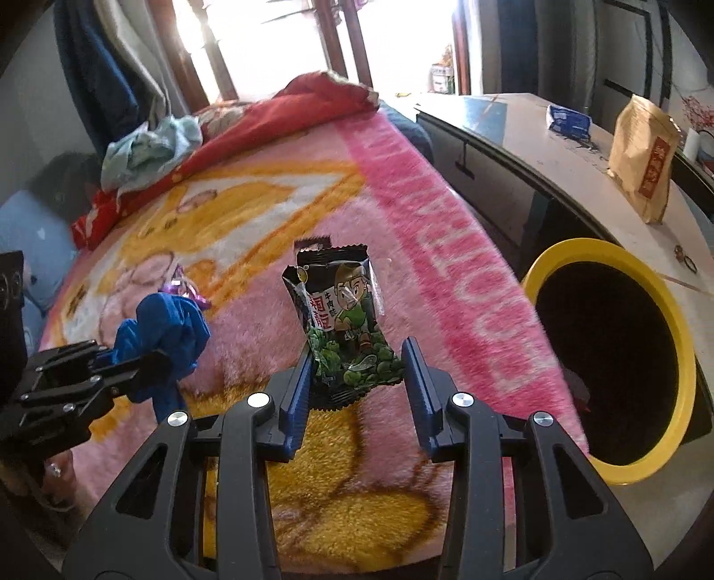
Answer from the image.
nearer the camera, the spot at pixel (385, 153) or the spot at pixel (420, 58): spot at pixel (385, 153)
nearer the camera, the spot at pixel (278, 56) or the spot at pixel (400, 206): spot at pixel (400, 206)
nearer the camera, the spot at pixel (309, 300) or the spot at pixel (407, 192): spot at pixel (309, 300)
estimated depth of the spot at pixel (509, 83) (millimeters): 1191
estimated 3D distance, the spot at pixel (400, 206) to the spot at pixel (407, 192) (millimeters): 24
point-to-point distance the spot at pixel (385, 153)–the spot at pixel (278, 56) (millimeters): 1457
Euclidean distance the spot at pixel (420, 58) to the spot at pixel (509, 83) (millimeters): 1359
